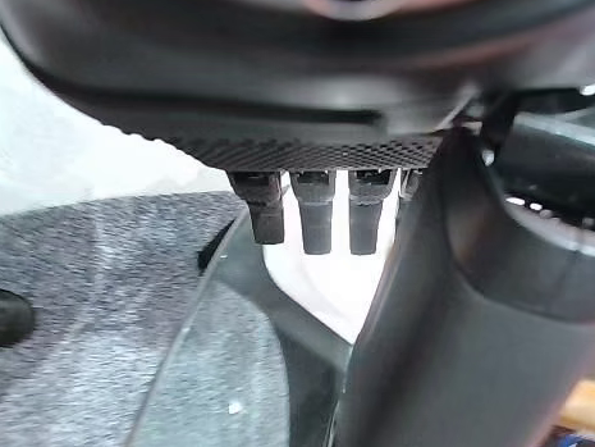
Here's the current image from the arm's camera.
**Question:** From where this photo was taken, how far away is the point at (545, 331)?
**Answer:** around 5.3 centimetres

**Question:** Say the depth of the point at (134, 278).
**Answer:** around 62.1 centimetres

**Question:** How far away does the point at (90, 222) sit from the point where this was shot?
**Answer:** around 60.4 centimetres

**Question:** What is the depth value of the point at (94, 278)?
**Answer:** around 59.4 centimetres

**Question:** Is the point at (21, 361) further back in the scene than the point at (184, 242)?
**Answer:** no

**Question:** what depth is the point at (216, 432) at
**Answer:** around 62.5 centimetres

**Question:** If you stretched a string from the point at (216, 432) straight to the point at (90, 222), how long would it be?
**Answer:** around 38.1 centimetres

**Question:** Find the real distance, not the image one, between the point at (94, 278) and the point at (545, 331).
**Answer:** around 63.7 centimetres

